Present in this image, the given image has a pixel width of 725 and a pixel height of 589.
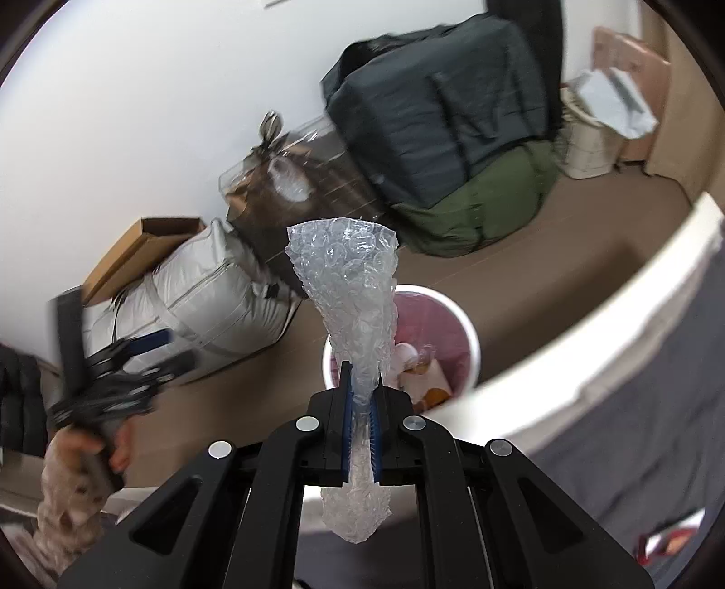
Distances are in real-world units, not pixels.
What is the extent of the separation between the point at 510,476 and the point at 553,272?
33.16 inches

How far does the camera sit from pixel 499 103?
43.5 cm

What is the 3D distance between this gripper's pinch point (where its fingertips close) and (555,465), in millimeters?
187

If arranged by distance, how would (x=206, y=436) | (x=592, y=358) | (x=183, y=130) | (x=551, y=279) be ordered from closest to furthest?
1. (x=592, y=358)
2. (x=183, y=130)
3. (x=551, y=279)
4. (x=206, y=436)

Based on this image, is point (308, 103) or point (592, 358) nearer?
point (592, 358)

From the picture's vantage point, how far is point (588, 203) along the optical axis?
2.365 feet

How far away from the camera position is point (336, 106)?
1.463 ft

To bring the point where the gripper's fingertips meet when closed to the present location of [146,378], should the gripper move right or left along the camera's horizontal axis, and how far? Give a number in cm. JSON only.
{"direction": "left", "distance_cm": 16.5}

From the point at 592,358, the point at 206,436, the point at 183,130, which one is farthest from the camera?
the point at 206,436

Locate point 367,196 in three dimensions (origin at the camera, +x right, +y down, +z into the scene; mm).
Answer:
(23, -263, 656)

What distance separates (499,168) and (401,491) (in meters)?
0.667

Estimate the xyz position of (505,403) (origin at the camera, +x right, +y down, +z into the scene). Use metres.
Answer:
(0.127, 0.086, 0.204)

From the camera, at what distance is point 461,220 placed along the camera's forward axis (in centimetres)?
61.7

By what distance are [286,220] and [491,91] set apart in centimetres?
55.2

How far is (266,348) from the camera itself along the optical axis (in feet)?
2.759

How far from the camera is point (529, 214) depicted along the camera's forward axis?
2.163 feet

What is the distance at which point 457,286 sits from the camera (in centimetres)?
75.4

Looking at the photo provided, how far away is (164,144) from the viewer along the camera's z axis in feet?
1.595

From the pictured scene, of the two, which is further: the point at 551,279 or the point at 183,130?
the point at 551,279

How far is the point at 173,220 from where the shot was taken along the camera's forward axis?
57.2 cm

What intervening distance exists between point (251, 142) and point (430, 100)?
0.448 meters

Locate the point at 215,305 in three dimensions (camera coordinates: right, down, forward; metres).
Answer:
(-0.297, 0.005, 0.532)

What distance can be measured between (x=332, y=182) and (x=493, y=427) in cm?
59.8

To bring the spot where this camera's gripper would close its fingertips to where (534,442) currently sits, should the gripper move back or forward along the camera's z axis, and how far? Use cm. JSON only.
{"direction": "forward", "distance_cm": 4.5}

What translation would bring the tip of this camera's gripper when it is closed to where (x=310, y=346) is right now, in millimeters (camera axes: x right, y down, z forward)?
(-139, 91, 674)

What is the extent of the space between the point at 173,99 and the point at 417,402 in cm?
90.9

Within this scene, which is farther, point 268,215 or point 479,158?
point 268,215
